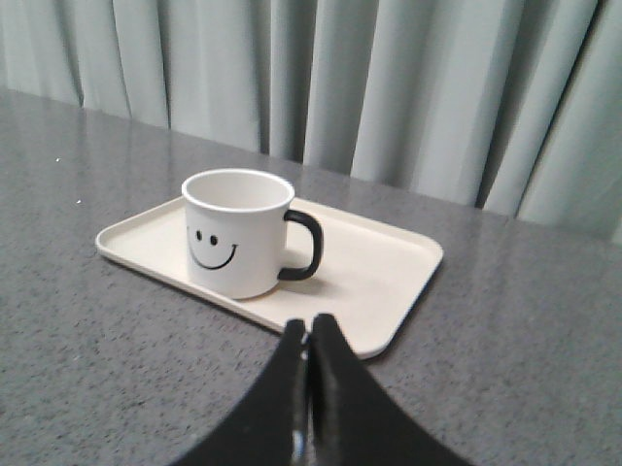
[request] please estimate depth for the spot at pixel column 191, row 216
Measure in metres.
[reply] 0.383 m.
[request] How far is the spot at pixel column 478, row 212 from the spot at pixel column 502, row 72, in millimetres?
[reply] 177 mm or so.
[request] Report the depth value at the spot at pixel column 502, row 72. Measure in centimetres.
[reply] Roughly 58.6 cm.
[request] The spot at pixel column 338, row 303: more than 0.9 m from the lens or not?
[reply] no
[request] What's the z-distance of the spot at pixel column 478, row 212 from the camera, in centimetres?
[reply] The depth is 63.8 cm.
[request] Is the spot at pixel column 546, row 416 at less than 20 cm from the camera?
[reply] no
